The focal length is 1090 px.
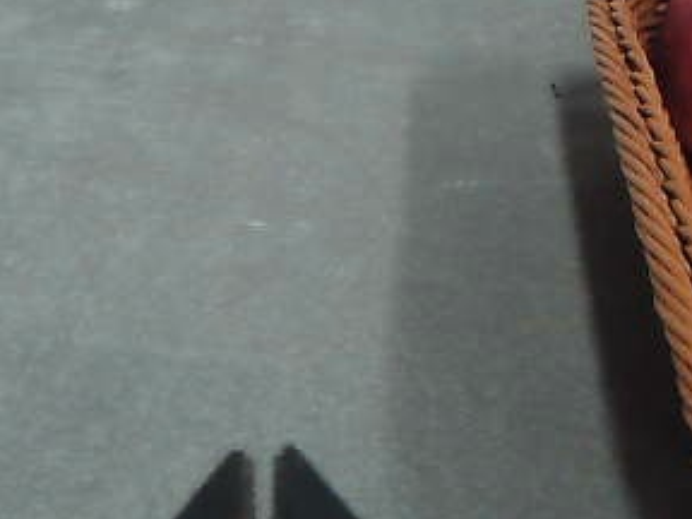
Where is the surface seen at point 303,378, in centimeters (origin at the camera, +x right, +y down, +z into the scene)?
(-1.2, 3.4, 31.1)

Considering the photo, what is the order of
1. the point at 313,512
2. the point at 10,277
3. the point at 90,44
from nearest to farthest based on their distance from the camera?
the point at 313,512 → the point at 10,277 → the point at 90,44

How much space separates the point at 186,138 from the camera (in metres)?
0.421

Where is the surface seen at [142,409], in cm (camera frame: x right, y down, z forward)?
(-5.5, 4.1, 29.6)

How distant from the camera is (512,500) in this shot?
0.912 ft

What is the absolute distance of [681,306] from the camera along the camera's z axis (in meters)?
0.259

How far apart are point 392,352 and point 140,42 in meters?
0.238

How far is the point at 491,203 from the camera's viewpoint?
394 mm

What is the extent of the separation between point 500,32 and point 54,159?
0.231 meters

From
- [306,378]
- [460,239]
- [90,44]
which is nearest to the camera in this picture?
[306,378]

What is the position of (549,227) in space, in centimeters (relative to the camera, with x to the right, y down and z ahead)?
(7.0, -1.1, 38.2)

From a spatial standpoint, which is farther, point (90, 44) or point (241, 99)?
point (90, 44)

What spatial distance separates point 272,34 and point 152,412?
259mm

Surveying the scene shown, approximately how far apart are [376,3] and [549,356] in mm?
276

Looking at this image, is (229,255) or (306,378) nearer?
(306,378)

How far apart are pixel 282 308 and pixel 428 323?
0.045m

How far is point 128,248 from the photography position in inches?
14.06

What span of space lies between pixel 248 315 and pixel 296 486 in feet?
0.729

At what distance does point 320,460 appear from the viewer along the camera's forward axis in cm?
28.5

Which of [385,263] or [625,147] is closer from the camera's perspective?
[625,147]

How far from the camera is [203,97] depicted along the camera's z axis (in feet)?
1.481

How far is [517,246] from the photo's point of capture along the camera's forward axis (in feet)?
1.219

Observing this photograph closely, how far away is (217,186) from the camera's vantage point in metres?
0.394
